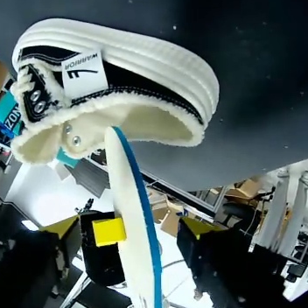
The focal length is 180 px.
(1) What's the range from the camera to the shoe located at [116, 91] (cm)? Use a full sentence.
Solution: The shoe located at [116, 91] is at a depth of 11.4 centimetres.
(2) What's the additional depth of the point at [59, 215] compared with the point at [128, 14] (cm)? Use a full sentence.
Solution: The point at [59, 215] sits deeper in the scene than the point at [128, 14], by 324.1 centimetres.
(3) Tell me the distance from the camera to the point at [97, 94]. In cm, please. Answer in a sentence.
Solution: The camera's distance to the point at [97, 94] comes out to 11.6 centimetres.
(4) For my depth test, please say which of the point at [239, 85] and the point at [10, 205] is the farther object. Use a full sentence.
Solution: Of the point at [239, 85] and the point at [10, 205], the more distant from the viewpoint is the point at [10, 205].
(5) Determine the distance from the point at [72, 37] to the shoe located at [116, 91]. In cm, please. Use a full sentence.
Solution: The direct distance between the point at [72, 37] and the shoe located at [116, 91] works out to 7.4 centimetres.
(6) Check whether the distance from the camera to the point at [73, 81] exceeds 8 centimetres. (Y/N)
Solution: Y.
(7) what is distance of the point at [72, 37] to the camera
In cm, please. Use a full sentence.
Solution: The estimated depth of the point at [72, 37] from the camera is 12.3 centimetres.
